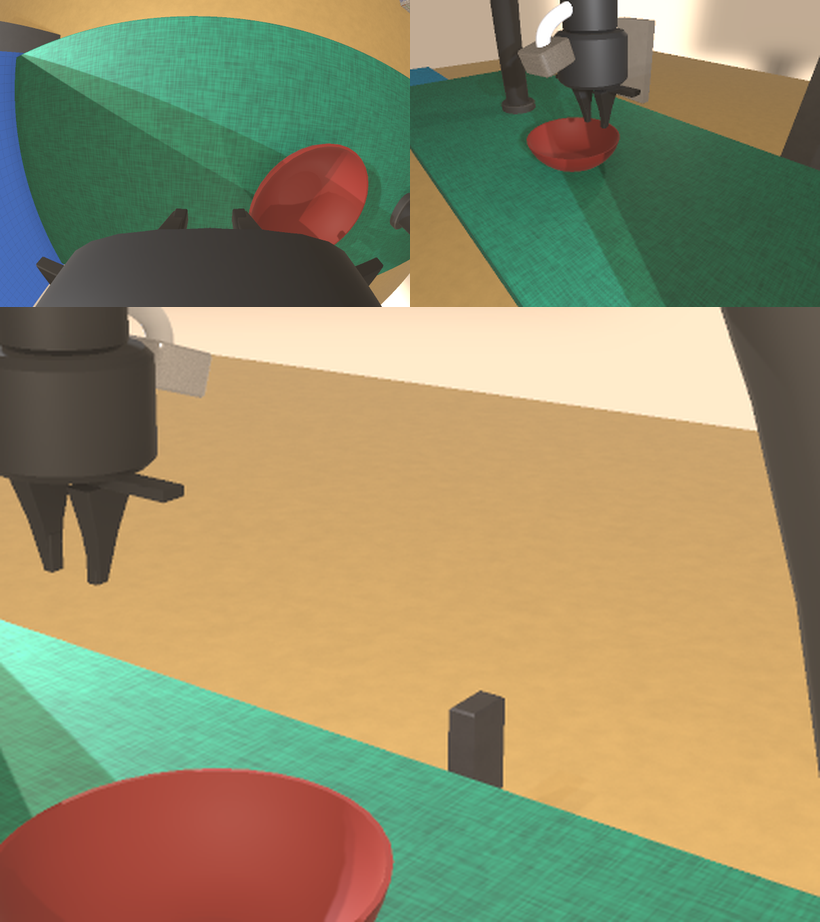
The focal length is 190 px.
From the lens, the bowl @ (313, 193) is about 236 mm away.
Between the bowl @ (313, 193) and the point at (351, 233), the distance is 165 mm.
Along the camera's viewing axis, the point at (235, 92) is 208 mm out.
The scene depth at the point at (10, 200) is 225 mm.
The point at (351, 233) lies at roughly 262 mm from the camera.
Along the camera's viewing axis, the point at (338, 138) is 214 mm out.
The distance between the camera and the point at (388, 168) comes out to 219 mm.
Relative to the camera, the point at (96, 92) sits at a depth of 217 mm.
